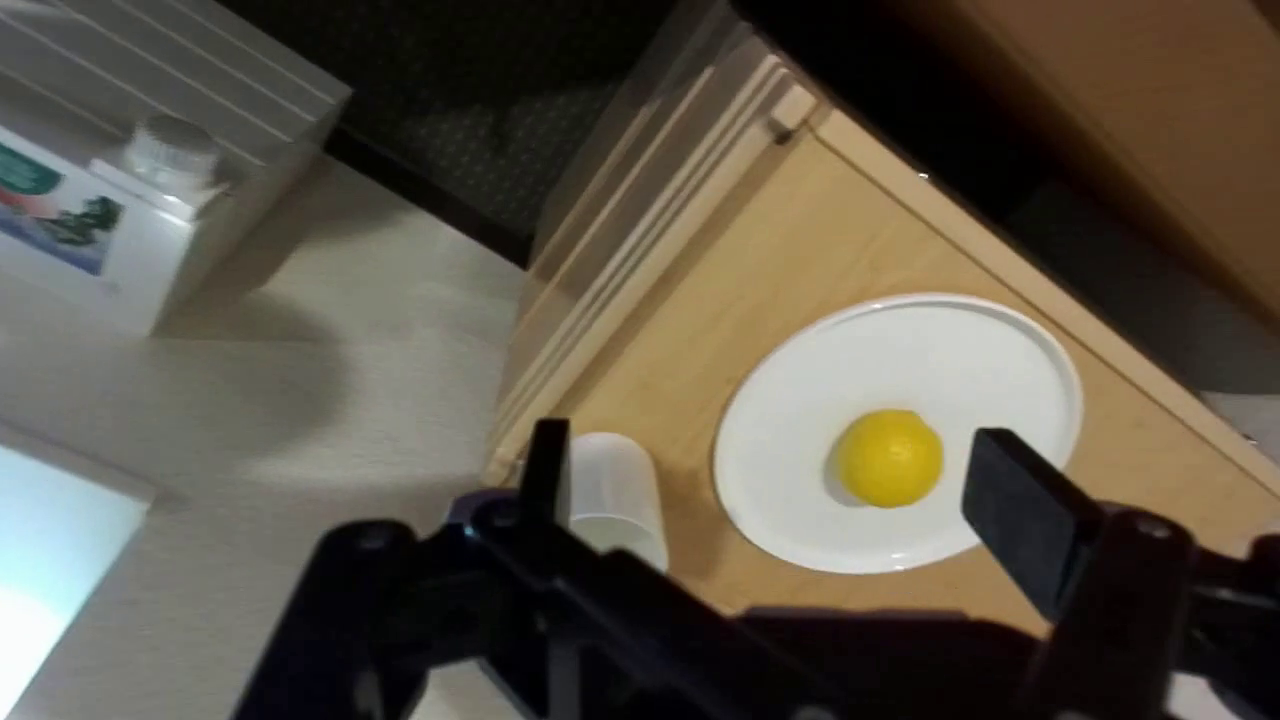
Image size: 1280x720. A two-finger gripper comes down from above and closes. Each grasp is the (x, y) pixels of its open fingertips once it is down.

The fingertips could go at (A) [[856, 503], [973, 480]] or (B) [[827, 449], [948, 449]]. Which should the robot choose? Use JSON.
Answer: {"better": "B", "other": "slips"}

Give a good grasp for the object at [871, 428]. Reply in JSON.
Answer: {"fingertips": [[826, 470], [947, 429]]}

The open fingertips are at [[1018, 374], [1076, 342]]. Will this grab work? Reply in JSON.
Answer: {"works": true}

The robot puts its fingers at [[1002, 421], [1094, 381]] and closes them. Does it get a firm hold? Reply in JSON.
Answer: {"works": true}

